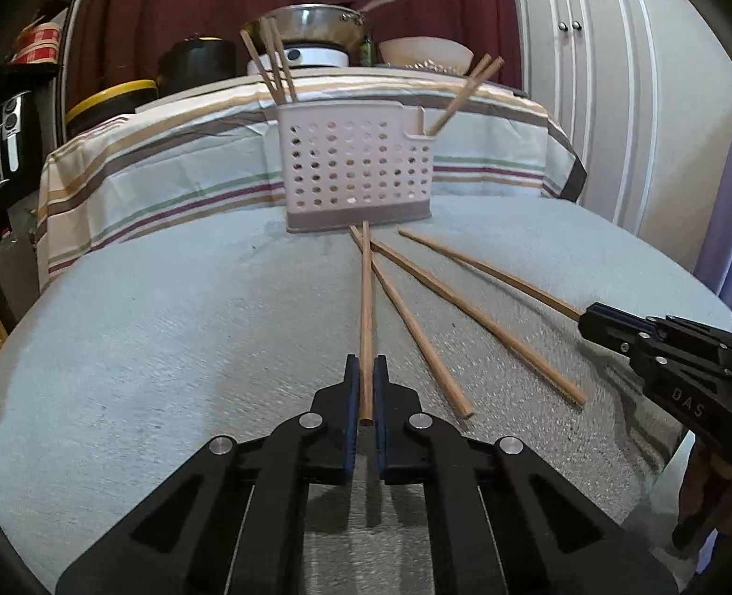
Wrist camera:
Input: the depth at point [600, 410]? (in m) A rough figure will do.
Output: ~0.11 m
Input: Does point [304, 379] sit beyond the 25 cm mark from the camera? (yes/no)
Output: no
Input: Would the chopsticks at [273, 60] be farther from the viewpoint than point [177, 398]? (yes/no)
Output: yes
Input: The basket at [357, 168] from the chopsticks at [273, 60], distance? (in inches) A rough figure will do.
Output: ~6 in
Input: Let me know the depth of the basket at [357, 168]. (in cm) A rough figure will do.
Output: ~30 cm
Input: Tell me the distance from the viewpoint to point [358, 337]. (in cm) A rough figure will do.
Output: ~17 cm
